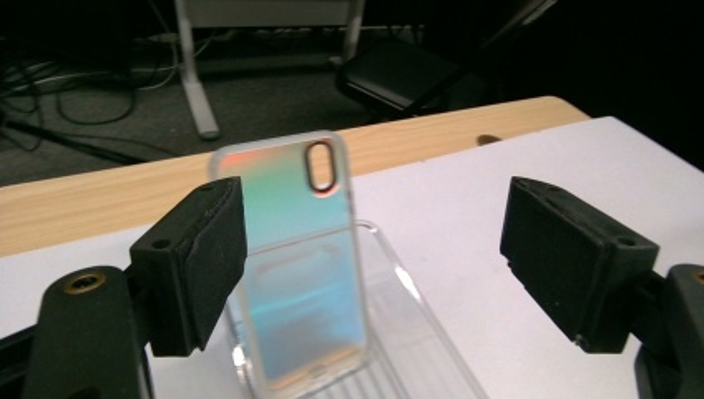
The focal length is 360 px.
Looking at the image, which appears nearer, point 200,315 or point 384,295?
point 200,315

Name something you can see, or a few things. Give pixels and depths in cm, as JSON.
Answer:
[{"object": "case", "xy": [291, 250], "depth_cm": 20.4}]

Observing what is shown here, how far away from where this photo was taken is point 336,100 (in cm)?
167.6

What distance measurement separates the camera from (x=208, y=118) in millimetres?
1356

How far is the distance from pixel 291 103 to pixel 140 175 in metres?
1.308

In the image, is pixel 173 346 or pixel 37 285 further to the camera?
pixel 37 285

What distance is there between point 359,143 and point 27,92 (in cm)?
151.8

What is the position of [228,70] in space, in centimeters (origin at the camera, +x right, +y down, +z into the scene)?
(-57.6, -60.2, 168.1)

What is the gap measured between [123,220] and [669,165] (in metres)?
0.671

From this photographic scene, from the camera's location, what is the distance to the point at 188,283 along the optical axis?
7.2 cm

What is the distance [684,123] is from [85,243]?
1123 millimetres

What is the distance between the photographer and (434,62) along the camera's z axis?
1.112 meters

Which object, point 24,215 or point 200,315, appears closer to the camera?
point 200,315

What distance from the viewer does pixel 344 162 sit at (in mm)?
204

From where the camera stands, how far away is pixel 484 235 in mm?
341

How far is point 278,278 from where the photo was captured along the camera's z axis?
0.203 meters

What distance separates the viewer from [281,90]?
1.648 metres

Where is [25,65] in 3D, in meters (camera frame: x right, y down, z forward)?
(-1.274, -0.523, 1.401)
